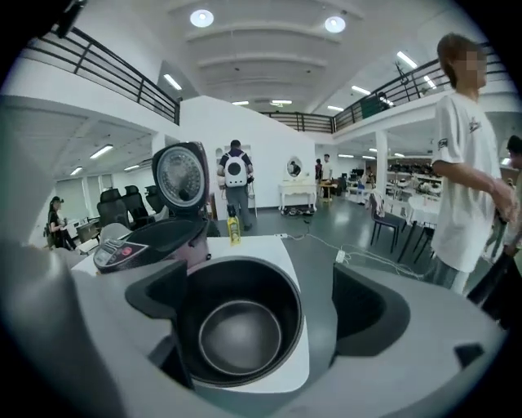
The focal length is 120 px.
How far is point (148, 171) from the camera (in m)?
4.86
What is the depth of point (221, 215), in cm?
307.5
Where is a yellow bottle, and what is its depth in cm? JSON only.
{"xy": [232, 224], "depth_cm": 54.6}
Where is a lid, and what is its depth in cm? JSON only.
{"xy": [180, 170], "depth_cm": 42.4}
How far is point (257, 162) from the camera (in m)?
3.31
